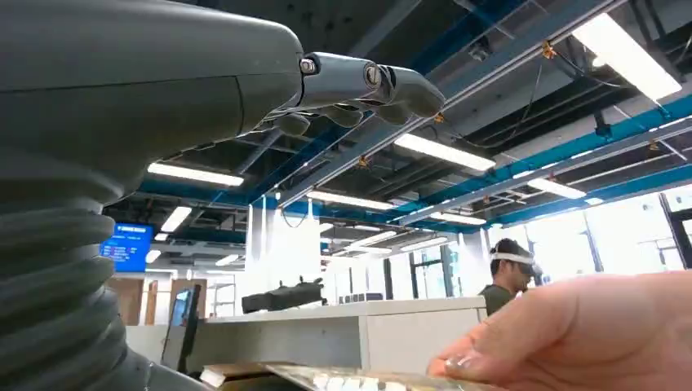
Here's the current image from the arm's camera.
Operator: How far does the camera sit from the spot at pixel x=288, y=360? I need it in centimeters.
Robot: 99.9 centimeters, roughly.
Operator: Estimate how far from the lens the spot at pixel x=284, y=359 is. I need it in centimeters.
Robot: Depth: 101.9 centimeters.
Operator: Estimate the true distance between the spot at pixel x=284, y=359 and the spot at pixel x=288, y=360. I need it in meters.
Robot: My estimate is 0.026 meters.
